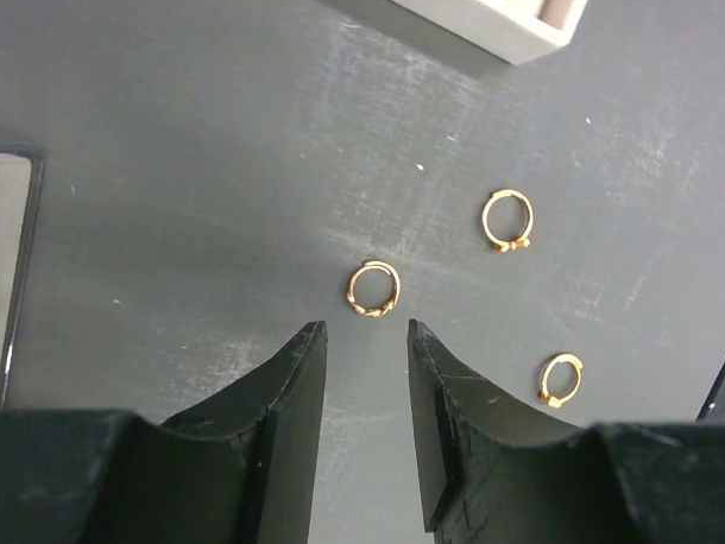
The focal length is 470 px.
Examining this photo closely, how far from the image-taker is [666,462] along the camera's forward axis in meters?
0.032

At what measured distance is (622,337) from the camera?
21.5 cm

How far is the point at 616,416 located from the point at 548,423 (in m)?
0.190

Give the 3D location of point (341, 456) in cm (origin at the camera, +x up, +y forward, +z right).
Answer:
(-7.8, 19.5, -0.9)

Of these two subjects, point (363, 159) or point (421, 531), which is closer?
point (363, 159)

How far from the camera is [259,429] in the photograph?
68mm

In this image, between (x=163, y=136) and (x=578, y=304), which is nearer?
(x=163, y=136)

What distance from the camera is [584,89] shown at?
0.181 metres

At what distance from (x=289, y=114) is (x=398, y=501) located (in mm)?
170

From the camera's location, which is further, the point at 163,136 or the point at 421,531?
the point at 421,531

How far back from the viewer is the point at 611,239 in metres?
0.201

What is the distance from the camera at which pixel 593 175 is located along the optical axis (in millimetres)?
191

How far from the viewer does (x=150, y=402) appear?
0.558 feet

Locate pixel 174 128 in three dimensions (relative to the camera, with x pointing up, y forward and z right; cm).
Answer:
(4.7, 15.1, -6.1)

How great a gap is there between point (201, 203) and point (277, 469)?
113 mm

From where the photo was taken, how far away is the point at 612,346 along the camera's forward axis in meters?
0.215

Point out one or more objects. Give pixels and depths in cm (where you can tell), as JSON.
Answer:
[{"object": "table", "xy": [156, 166], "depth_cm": 15.2}, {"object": "twisted ring", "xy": [374, 289]}]

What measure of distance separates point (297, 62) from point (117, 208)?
3.03 inches
